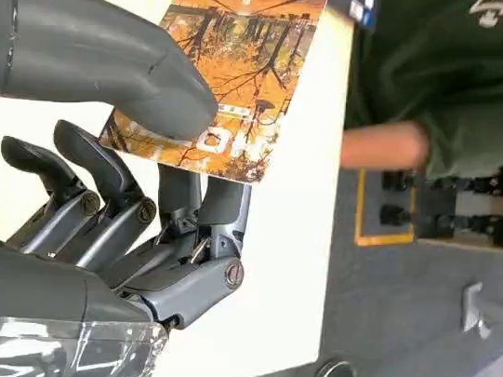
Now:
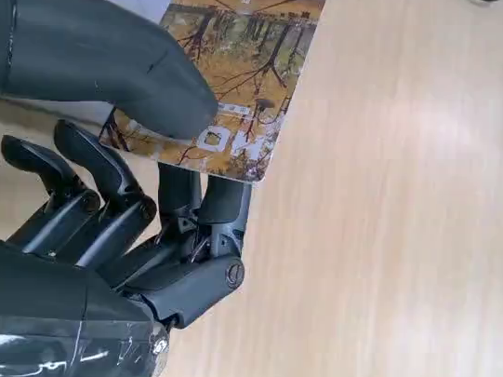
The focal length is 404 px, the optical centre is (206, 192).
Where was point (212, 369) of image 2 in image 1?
out of view
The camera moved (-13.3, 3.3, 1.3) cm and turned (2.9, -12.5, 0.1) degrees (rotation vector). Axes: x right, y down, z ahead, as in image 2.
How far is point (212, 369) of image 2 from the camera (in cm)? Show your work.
Same point in image 1: out of view, so can't triangulate
Depth by eye: about 22.9 cm
